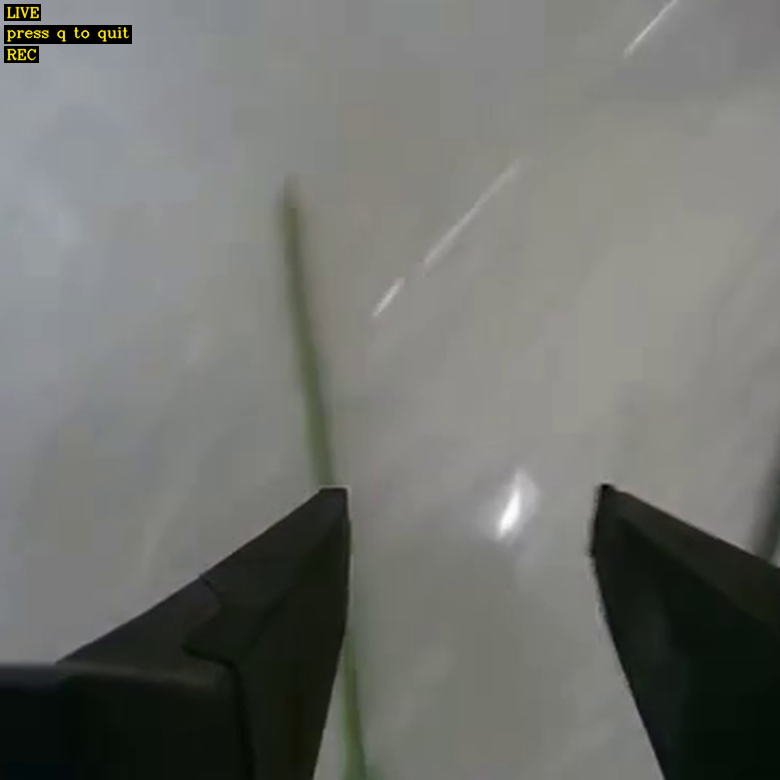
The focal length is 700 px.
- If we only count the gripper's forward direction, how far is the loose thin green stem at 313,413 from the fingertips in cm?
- 10.3 cm
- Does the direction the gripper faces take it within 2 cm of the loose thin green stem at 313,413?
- no
